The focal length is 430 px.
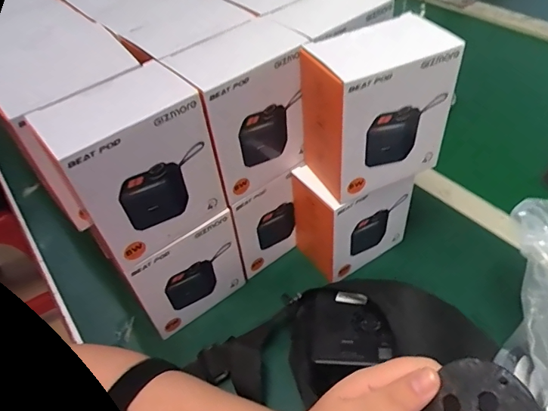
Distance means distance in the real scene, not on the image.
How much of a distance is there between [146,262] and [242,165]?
0.107 meters

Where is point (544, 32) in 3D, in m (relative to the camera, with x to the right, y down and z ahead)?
(0.474, -0.304, 0.753)

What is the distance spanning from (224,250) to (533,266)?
0.245m

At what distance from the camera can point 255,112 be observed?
0.323 metres

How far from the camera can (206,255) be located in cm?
37.4

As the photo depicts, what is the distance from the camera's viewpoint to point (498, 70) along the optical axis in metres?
0.901

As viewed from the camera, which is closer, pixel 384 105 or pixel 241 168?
pixel 384 105

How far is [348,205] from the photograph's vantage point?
1.180ft

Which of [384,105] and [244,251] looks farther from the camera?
[244,251]

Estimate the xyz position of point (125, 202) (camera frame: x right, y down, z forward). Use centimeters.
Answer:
(-10.1, -0.2, 29.0)

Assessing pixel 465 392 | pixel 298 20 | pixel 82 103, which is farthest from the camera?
pixel 298 20

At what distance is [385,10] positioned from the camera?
1.178 feet

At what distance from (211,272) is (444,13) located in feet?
2.516

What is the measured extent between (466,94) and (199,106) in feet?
2.650

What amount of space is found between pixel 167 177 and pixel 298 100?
0.125 meters

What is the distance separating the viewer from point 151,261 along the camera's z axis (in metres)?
0.335

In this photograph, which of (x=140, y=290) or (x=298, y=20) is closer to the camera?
(x=140, y=290)

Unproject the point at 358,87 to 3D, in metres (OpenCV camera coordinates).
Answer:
(0.055, -0.078, 0.282)

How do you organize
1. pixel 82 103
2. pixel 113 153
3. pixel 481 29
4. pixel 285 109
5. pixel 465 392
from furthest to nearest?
1. pixel 481 29
2. pixel 285 109
3. pixel 82 103
4. pixel 113 153
5. pixel 465 392

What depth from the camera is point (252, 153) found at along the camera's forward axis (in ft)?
1.140

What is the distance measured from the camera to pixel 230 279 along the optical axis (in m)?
0.418

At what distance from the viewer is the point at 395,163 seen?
352mm

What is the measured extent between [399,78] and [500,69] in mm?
748
